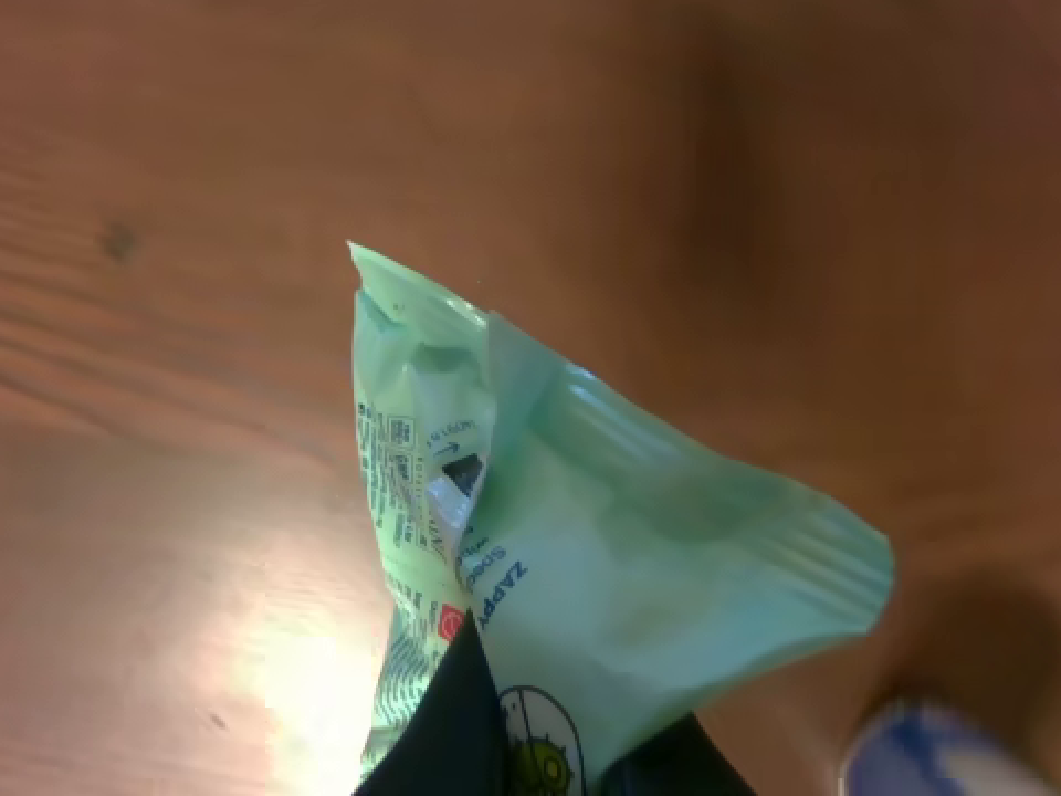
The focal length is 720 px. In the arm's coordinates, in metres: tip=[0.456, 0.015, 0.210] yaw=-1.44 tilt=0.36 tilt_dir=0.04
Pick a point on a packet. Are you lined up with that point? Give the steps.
Packet: pixel (602, 520)
Spot straight below the gripper: (540, 658)
Error right in the picture ≈ 0.007 m
Error up in the picture ≈ 0.021 m
Picture right, in the arm's axes = (cos(yaw), sin(yaw)) = (cos(-1.44), sin(-1.44)) = (0.130, -0.991)
Picture up, in the arm's axes = (-sin(yaw), cos(yaw)) = (0.991, 0.130)
Move = error right × picture right + error up × picture up = 0.007 × (0.130, -0.991) + 0.021 × (0.991, 0.130) = (0.022, -0.004) m
New position = tip + move = (0.456, 0.015) + (0.022, -0.004) = (0.478, 0.011) m
Length of the move = √(0.022² + (-0.004)²) = 0.022 m
Lined up (within 0.02 m)? 0.022 ≥ 0.02, so no
